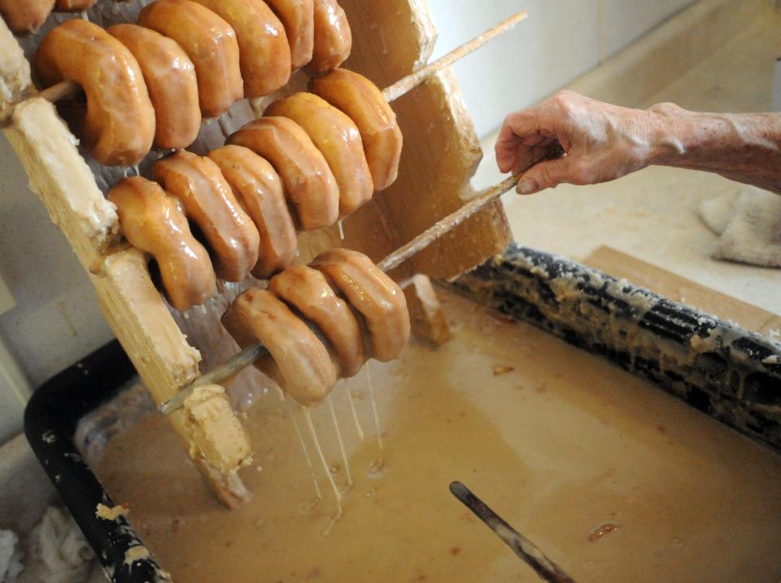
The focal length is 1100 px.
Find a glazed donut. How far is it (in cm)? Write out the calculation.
Pixel: (105, 100)
Edges: (63, 24), (141, 159)
Span in pixels = √((141 - 63)² + (159 - 24)²) = 156 px
Actual span ≈ 9.5 cm
Distance from the camera = focal length × actual span / span in pixels = 1100 × 9.5 / 156 = 67.0 cm
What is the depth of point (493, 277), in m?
0.966
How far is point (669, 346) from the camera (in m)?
0.836
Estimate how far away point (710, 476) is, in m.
0.809
